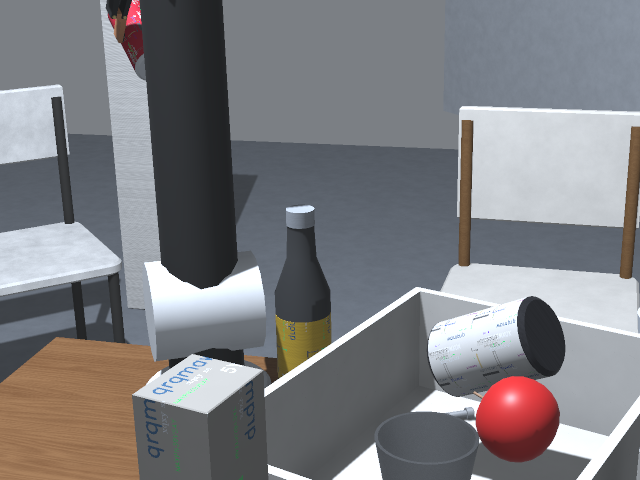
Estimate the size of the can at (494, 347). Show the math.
Physical size ≈ 12.6 cm
Endpoints: (429, 364), (562, 330)
Apparent size = sqrt((562 - 429)^2 + (364 - 330)^2) = 137 px
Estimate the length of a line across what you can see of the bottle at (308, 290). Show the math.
Physical size ≈ 5.7 cm
Endpoints: (275, 292), (329, 290)
Apparent size = sqrt((329 - 275)^2 + (292 - 290)^2) = 54 px
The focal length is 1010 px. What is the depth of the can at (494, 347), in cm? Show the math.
Depth = focal length * physical size / apparent size = 1010 * 12.6 / 137 = 92.9 cm
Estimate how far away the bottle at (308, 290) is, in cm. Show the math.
Depth = focal length * physical size / apparent size = 1010 * 5.7 / 54 = 106.6 cm
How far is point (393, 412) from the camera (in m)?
1.108
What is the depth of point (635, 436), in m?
0.857
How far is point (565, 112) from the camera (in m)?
2.297
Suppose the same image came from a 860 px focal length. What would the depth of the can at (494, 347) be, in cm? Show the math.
Depth = focal length * physical size / apparent size = 860 * 12.6 / 137 = 79.1 cm
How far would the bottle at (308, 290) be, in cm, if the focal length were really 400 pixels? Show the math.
Depth = focal length * physical size / apparent size = 400 * 5.7 / 54 = 42.2 cm
